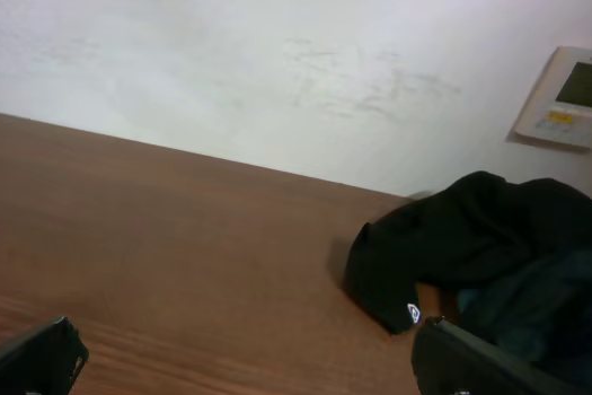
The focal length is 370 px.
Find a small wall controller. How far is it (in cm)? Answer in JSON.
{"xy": [568, 96], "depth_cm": 50.4}
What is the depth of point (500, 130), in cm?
54.9
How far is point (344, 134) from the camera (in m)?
0.58
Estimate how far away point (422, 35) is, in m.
0.50
